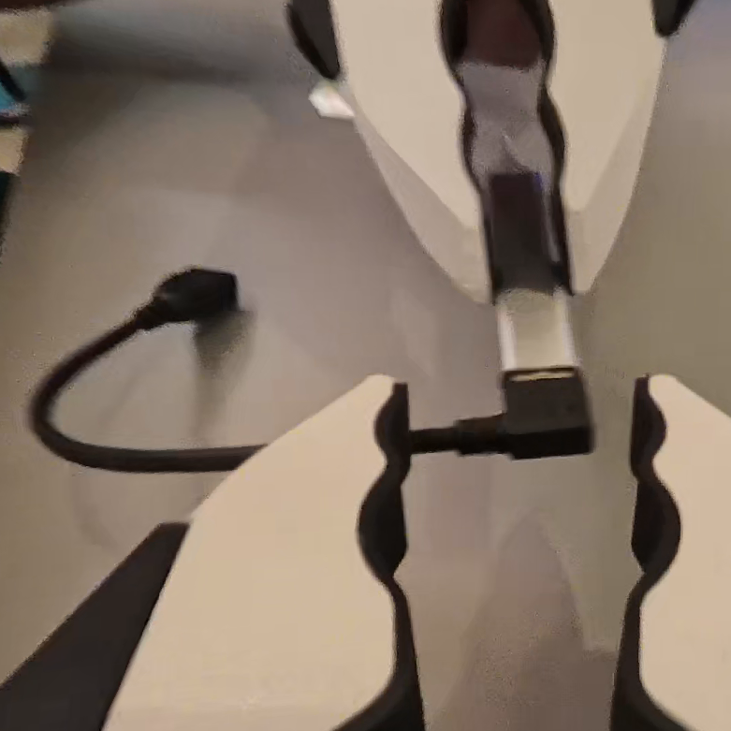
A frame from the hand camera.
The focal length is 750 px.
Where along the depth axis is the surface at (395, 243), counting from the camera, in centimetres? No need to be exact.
29 cm
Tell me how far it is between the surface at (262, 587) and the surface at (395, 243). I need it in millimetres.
215 mm
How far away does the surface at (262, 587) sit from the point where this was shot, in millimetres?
85 mm
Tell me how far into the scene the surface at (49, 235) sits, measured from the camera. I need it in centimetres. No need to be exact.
34 cm
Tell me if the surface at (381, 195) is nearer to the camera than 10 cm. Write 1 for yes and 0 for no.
0
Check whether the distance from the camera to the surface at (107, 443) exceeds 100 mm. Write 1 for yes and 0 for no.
1
